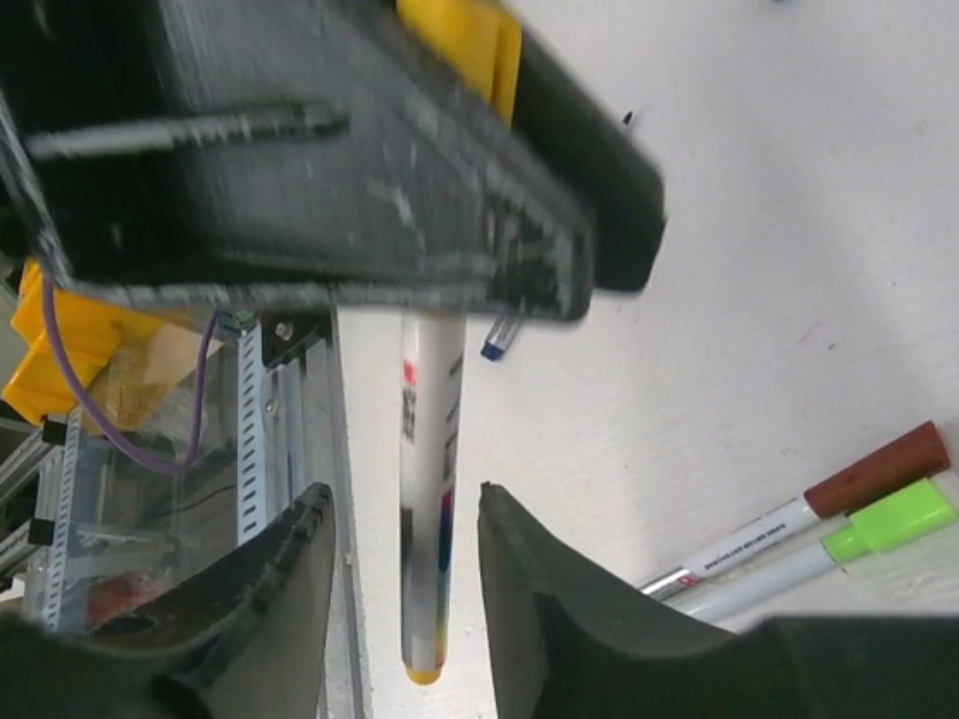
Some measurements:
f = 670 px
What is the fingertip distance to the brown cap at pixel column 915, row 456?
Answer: 16.0 centimeters.
